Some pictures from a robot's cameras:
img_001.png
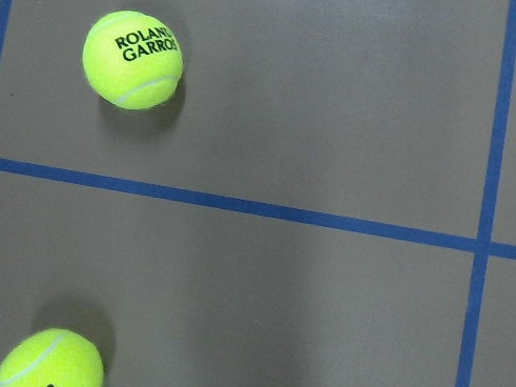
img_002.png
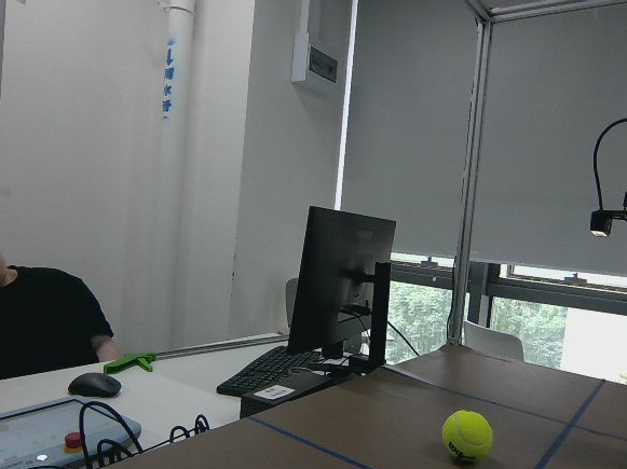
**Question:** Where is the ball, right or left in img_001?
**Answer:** left

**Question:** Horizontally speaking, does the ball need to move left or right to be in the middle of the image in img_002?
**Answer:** left

